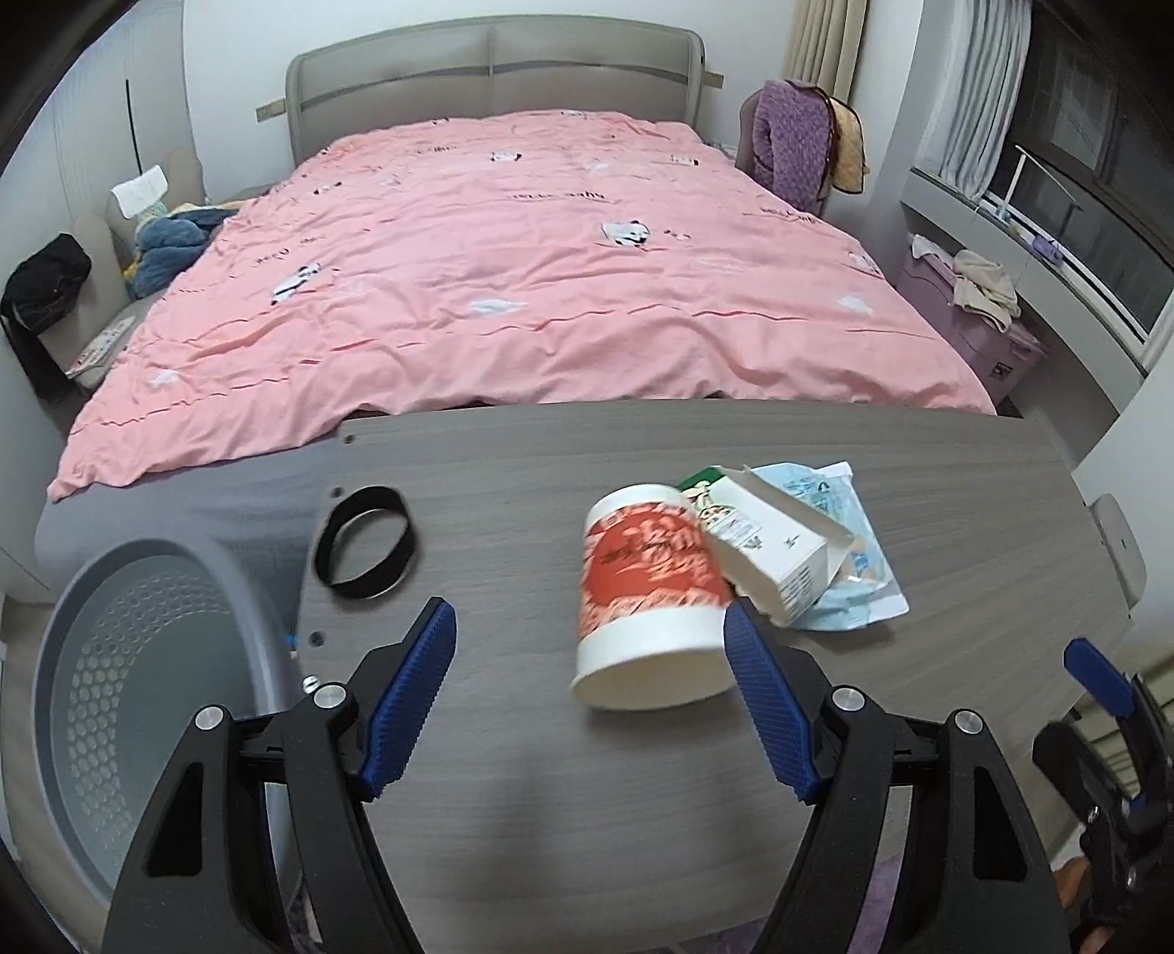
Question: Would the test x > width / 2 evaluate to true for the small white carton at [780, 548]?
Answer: yes

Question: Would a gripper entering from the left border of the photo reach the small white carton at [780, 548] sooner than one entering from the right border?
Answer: no

